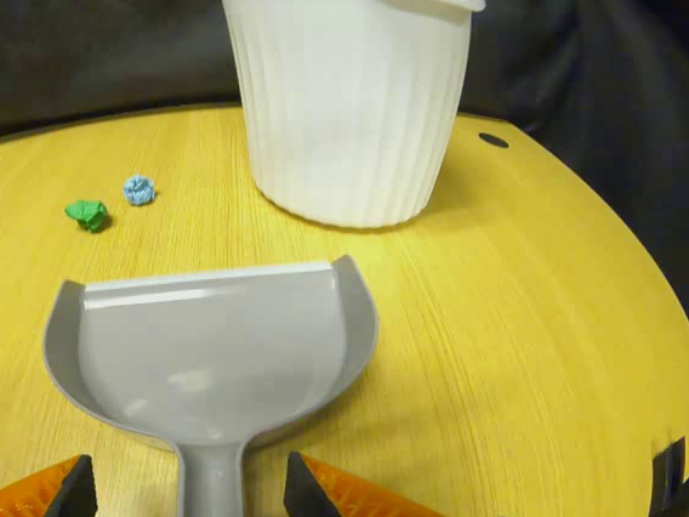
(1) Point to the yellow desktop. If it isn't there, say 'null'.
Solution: [502, 344]
